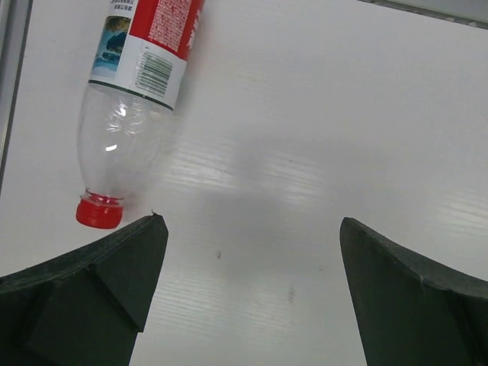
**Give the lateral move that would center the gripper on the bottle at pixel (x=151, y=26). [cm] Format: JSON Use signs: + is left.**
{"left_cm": 7.2}

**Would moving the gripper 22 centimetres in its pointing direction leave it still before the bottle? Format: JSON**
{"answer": false}

